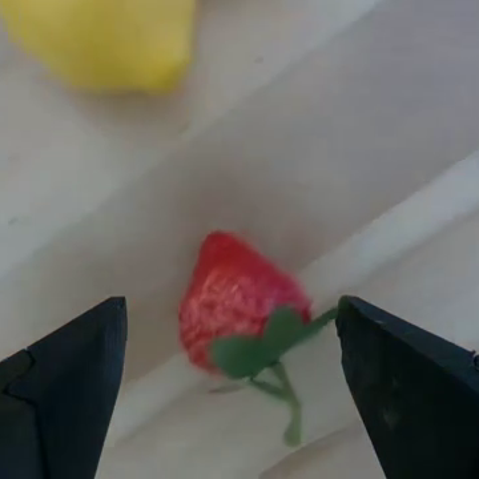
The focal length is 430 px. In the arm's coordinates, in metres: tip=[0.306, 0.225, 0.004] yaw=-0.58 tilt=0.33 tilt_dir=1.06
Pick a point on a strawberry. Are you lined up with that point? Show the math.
Strawberry: at (234, 309)
Going straight down, the gripper lands at: (221, 319)
Offset right in the image ≈ 0.002 m
Offset up in the image ≈ 0.005 m
Image right, in the arm's axes = (cos(yaw), sin(yaw)) = (cos(-0.58), sin(-0.58)) = (0.836, -0.548)
Image up, in the arm's axes = (-sin(yaw), cos(yaw)) = (0.548, 0.836)
Move = offset right × image right + offset up × image up = 0.002 × (0.836, -0.548) + 0.005 × (0.548, 0.836) = (0.004, 0.003) m
Goal = tip + move = (0.306, 0.225) + (0.004, 0.003) = (0.310, 0.228) m
Distance to move = √(0.004² + 0.003²) = 0.005 m
Lined up (within 0.02 m)? 0.005 < 0.02, so yes
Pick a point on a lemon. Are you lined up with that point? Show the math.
Lemon: at (101, 39)
Going straight down, the gripper lands at: (221, 319)
Offset right in the image ≈ -0.026 m
Offset up in the image ≈ 0.062 m
Image right, in the arm's axes = (cos(yaw), sin(yaw)) = (cos(-0.58), sin(-0.58)) = (0.836, -0.548)
Image up, in the arm's axes = (-sin(yaw), cos(yaw)) = (0.548, 0.836)
Move = offset right × image right + offset up × image up = -0.026 × (0.836, -0.548) + 0.062 × (0.548, 0.836) = (0.012, 0.066) m
Goal = tip + move = (0.306, 0.225) + (0.012, 0.066) = (0.318, 0.291) m
Distance to move = √(0.012² + 0.066²) = 0.067 m
Lined up (within 0.02 m)? 0.067 ≥ 0.02, so no
